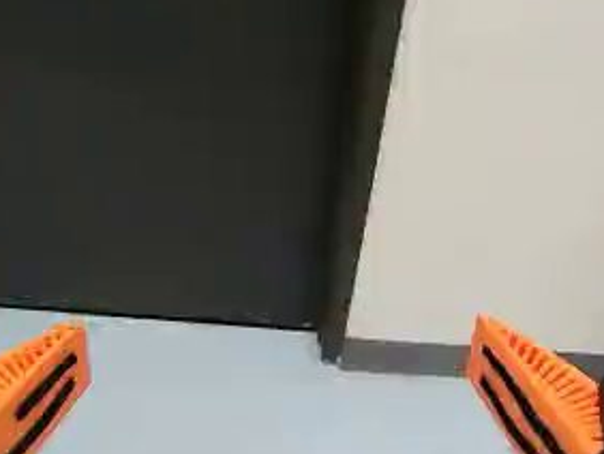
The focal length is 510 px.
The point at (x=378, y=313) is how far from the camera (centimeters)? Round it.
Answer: About 104 cm.
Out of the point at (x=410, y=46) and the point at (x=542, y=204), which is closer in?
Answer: The point at (x=410, y=46).
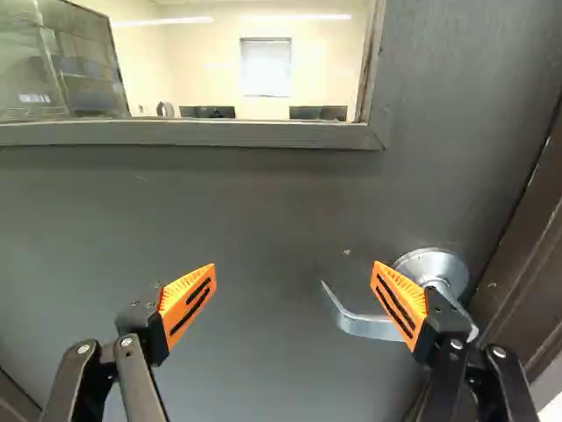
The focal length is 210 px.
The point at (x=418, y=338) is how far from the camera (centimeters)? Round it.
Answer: About 12 cm.
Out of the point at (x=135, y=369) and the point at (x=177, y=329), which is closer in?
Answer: The point at (x=135, y=369).
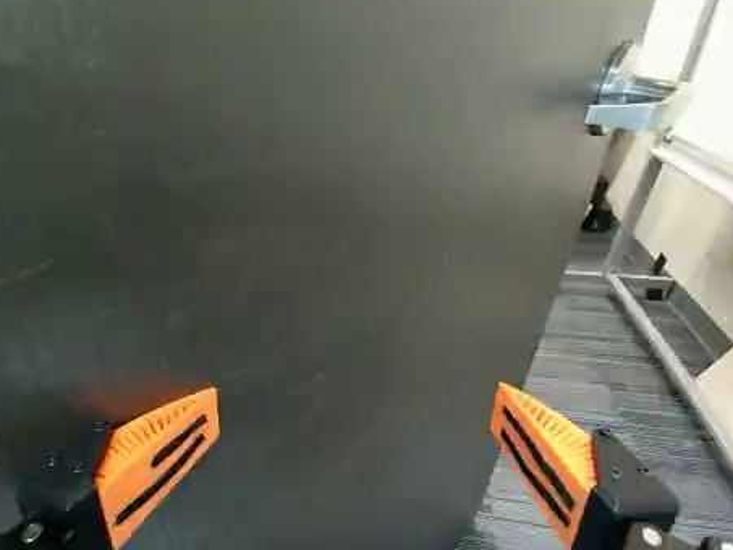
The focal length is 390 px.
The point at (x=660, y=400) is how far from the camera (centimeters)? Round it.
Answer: About 135 cm.
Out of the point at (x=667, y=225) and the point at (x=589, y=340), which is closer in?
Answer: The point at (x=589, y=340).
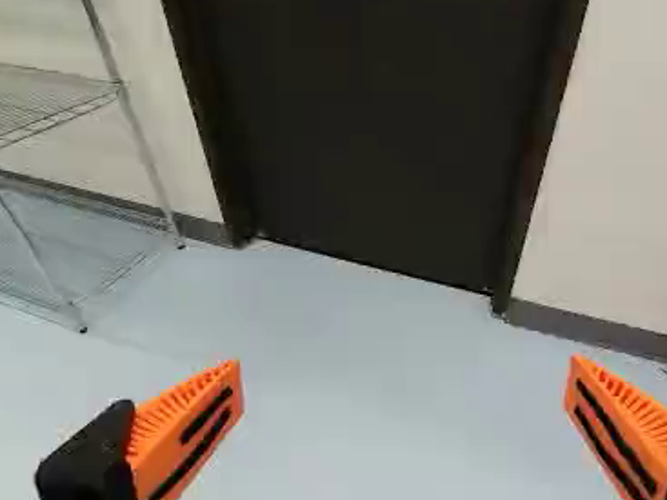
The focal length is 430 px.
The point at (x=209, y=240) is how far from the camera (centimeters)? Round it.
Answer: About 167 cm.
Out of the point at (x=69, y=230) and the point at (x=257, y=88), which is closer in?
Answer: The point at (x=257, y=88).
